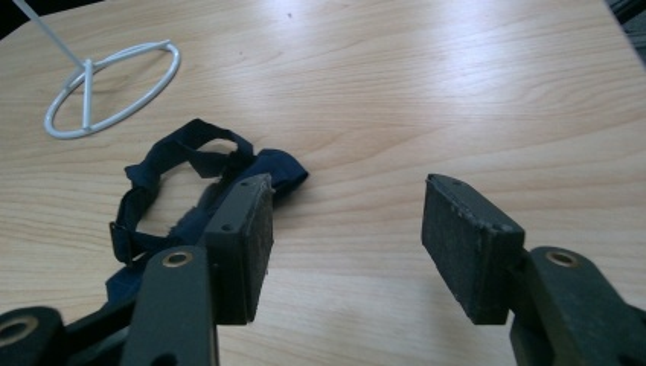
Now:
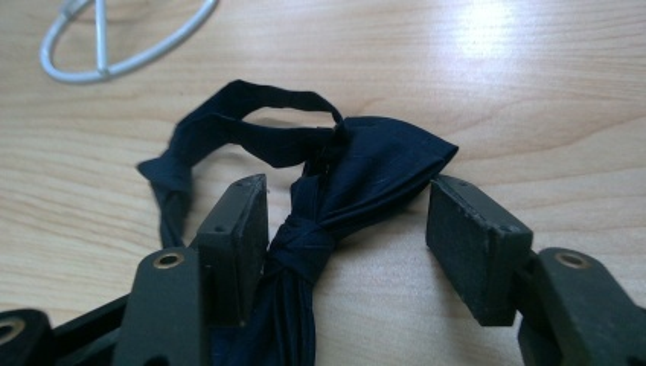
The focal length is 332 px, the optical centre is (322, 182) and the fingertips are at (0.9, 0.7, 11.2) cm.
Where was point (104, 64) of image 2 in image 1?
[87, 123]
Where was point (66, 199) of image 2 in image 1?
[49, 218]
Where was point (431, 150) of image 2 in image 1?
[287, 171]
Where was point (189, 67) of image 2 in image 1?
[148, 122]
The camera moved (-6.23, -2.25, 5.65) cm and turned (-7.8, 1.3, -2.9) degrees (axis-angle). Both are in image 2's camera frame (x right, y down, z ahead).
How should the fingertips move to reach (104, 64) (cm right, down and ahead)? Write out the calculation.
Match in image 1: (87, 123)
Lens distortion: small
Without the rotation = (87, 123) rotated by (7.8, -1.3, 2.9) degrees = (71, 61)
Parallax in x = 71 - 104 = -33 px
Pixels from centre = 71 - 322 = -251 px
Depth = (focal length * move right - pixels from centre * move ahead) / parallax = (332 * (-6.23) - (-251) * 5.65) / (-33) = (-2068.36 - (-1418.15)) / (-33) = -650.21 / (-33) = 19.7 cm
Right of the camera ≈ -13.1 cm
Down from the camera ≈ -7.1 cm
Offset = (right, down, depth) - fingertips = (-13.1, -7.1, 19.7) - (0.9, 0.7, 11.2) = (-14.0, -7.8, 8.5) cm
Between the fingers? no
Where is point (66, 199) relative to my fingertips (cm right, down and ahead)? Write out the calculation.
Match in image 1: (49, 218)
Lens distortion: small
Without the rotation = (49, 218) rotated by (7.8, -1.3, 2.9) degrees = (37, 159)
Parallax in y = 159 - 199 = -40 px
Pixels from centre = 159 - 182 = -23 px
Depth = (focal length * move down - pixels from centre * move ahead) / parallax = (332 * (-2.25) - (-23) * 5.65) / (-40) = (-747 - (-129.95)) / (-40) = -617.05 / (-40) = 15.4 cm
Right of the camera = (x - centre x) * depth / focal length = (66 - 322) * 15.4 / 332 = -11.9 cm
Down from the camera = (y - centre y) * depth / focal length = (199 - 182) * 15.4 / 332 = 0.8 cm
Offset = (right, down, depth) - fingertips = (-11.9, 0.8, 15.4) - (0.9, 0.7, 11.2) = (-12.8, 0.1, 4.2) cm
Between the fingers? no
